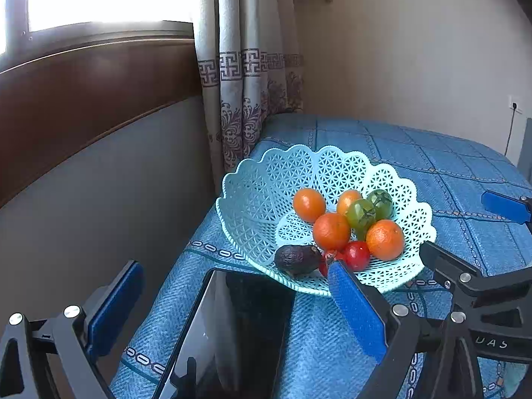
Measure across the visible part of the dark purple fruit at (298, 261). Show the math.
Physical size ≈ 2.2 cm
Endpoints: (298, 245), (298, 274)
Apparent size = 274 − 245 = 29 px
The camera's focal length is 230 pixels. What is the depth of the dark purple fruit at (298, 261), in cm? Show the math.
Depth = focal length × physical size / apparent size = 230 × 2.2 / 29 = 17.4 cm
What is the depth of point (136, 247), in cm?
30.3
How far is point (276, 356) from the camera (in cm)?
13.5
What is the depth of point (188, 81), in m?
0.369
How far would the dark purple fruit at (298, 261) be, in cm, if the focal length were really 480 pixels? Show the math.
Depth = focal length × physical size / apparent size = 480 × 2.2 / 29 = 36.4 cm
